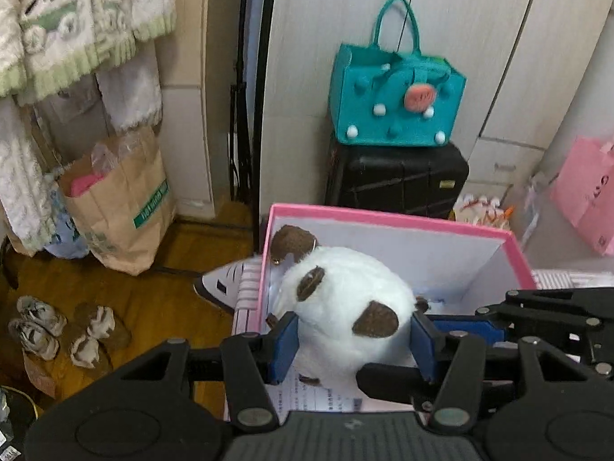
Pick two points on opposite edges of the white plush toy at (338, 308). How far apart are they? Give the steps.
Actual size ≈ 7.2 cm
Endpoints: (309, 383), (361, 253)
Apparent size = √((361 − 309)² + (383 − 253)²) = 140 px
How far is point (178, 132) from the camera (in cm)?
94.2
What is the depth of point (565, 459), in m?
0.040
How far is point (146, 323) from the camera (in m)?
0.896
